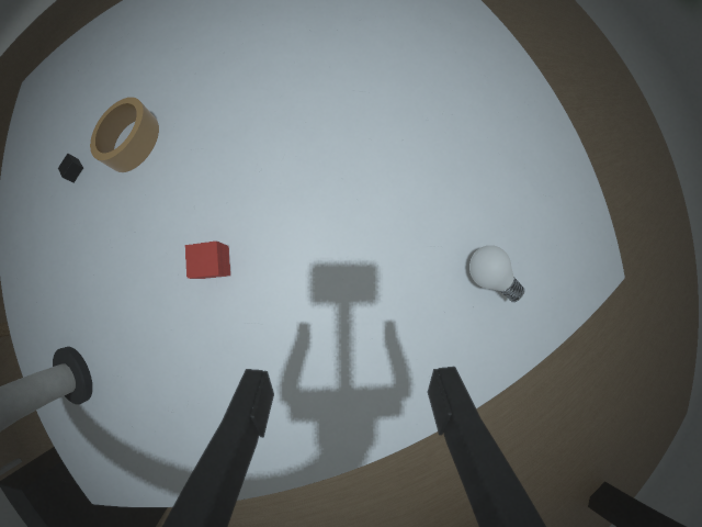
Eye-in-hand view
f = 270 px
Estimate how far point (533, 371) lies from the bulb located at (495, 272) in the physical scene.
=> Around 1.105 m.
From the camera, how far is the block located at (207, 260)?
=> Around 0.250 m.
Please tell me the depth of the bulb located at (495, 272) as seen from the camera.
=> Around 0.278 m.
